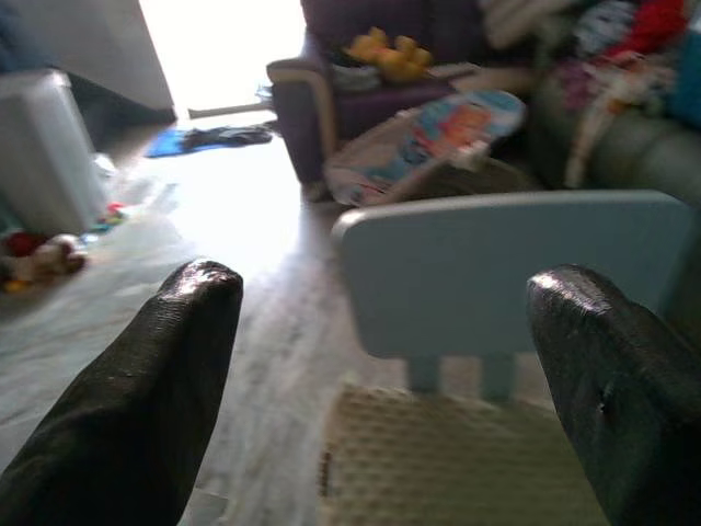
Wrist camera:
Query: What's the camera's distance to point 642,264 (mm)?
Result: Roughly 473 millimeters from the viewpoint.
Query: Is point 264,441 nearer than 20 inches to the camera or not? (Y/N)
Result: N
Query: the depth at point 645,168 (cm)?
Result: About 102.5 centimeters from the camera.
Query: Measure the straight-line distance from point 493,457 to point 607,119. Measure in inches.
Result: I'd say 41.0 inches.
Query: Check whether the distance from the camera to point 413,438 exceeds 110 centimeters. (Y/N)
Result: N
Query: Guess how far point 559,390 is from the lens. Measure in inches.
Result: Depth: 3.5 inches.
